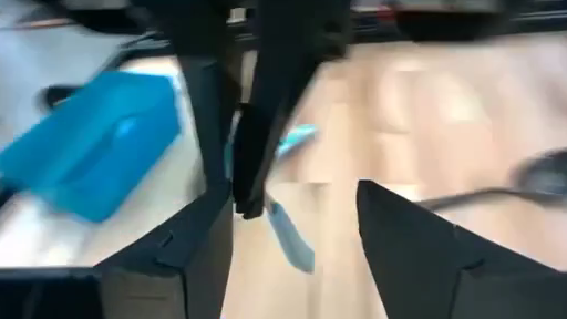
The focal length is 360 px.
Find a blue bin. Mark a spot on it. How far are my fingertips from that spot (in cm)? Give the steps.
Where the fingertips would meet: at (297, 194), depth ~ 11.0 cm
Blue bin: at (82, 156), depth ~ 45.1 cm
Ahead = object depth - fingertip depth = 45.1 - 11.0 = 34.1 cm
Right of the fingertips ~ -24.0 cm
Down from the fingertips ~ 1.2 cm
Straight-line distance = sqrt(ahead**2 + right**2 + down**2) = sqrt(34.1**2 + (-24.0)**2 + 1.2**2) = 41.7 cm
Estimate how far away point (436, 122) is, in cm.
39.4
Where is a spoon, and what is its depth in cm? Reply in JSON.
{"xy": [555, 176], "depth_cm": 29.2}
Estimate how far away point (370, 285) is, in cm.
27.4
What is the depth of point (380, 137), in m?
0.39
